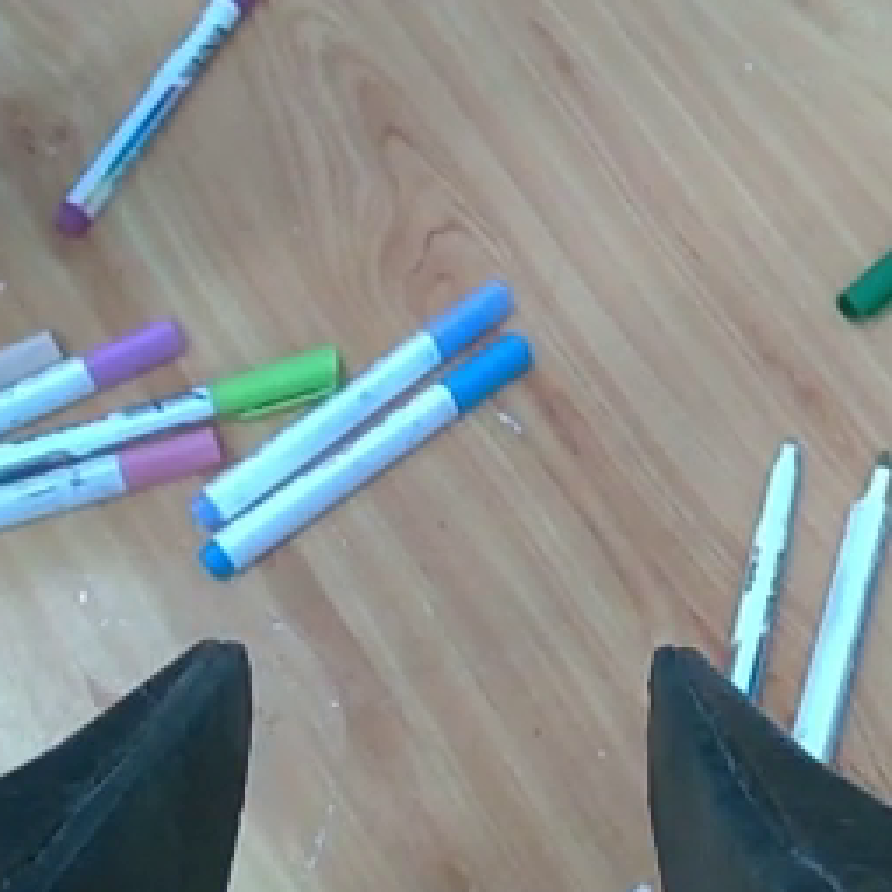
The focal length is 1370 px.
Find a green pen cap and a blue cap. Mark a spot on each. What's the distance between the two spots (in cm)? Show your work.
Green pen cap: pixel (285, 386), depth: about 42.7 cm
Blue cap: pixel (501, 362), depth: about 43.6 cm
Difference across the image: about 6.8 cm
Depth difference = 43.6 - 42.7 = 0.9 cm
Straight-line distance = sqrt(difference across the image^2 + depth difference^2) = sqrt(6.8^2 + 0.9^2) = 6.9 cm
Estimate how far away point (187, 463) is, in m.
0.418
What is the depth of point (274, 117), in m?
0.464
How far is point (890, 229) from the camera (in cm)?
47.3
